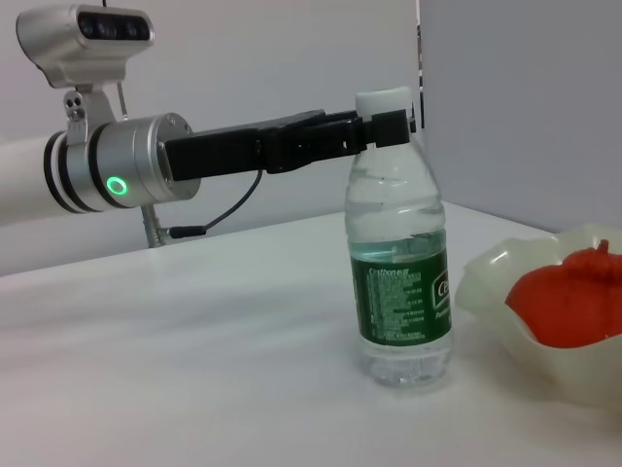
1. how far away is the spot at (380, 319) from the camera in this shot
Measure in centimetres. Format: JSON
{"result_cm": 36.3}
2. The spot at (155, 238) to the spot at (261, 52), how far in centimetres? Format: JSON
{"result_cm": 27.1}
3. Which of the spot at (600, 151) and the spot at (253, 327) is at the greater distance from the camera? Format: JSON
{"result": "spot at (600, 151)"}
